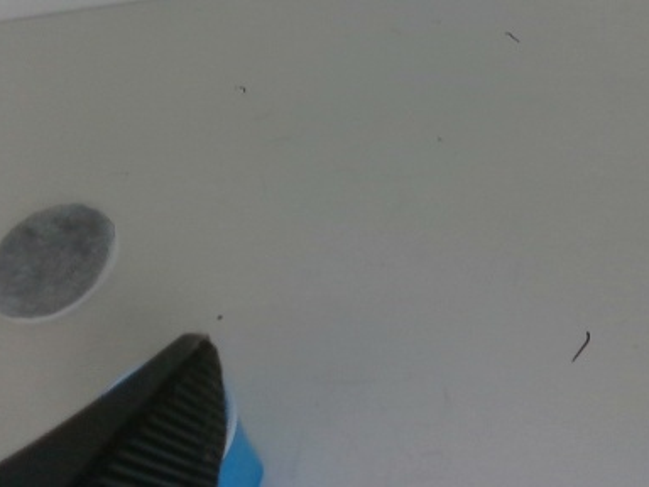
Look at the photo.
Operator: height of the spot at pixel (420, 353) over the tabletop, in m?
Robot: 0.00
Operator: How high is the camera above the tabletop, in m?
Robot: 0.39
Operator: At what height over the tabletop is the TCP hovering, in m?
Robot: 0.28
